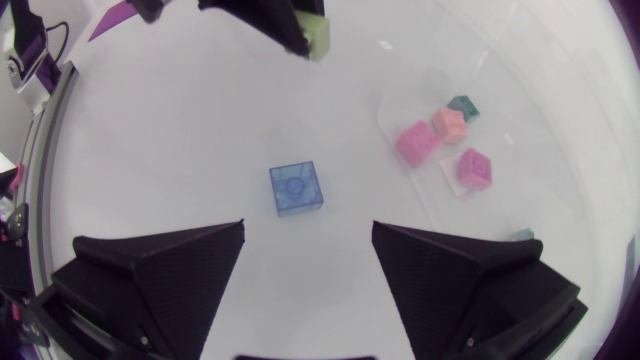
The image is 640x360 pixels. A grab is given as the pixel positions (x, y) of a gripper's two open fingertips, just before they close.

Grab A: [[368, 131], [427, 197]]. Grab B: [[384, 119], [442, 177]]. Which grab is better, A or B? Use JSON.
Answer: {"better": "B", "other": "misses"}

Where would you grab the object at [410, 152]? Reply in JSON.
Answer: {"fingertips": [[398, 124], [433, 169]]}

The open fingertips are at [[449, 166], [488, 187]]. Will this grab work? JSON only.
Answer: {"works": true}

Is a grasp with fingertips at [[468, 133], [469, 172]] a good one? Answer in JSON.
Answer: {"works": false, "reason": "finger_hits_object"}

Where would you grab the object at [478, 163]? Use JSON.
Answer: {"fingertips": [[459, 150], [480, 199]]}

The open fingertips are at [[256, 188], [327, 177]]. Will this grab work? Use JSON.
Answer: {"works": true}

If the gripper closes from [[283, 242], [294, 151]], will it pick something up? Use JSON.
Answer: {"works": true}

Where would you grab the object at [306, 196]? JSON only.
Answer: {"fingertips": [[259, 201], [329, 186]]}

